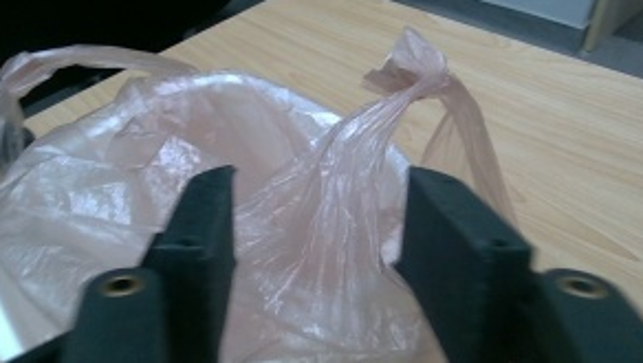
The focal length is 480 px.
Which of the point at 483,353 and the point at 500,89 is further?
the point at 500,89

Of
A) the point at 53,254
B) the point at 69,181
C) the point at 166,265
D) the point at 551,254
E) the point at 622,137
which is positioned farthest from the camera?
the point at 622,137

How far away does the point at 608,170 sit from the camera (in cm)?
35.8

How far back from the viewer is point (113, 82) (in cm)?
50.7

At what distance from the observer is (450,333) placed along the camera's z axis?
0.081m

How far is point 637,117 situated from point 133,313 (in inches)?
17.18

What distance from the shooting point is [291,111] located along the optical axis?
18.1cm

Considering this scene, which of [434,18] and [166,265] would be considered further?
[434,18]

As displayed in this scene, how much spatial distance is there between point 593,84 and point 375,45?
203 mm

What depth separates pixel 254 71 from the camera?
0.494 m

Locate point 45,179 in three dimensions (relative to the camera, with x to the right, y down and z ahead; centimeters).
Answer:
(-9.8, -0.1, 16.2)

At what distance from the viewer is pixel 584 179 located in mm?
354

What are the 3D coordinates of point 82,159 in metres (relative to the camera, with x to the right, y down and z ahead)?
(-0.089, -0.008, 0.170)

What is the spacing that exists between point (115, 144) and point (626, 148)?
0.360 meters

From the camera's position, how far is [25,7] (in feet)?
3.256

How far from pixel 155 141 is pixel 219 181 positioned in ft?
0.304

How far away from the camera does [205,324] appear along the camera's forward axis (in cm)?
7.2

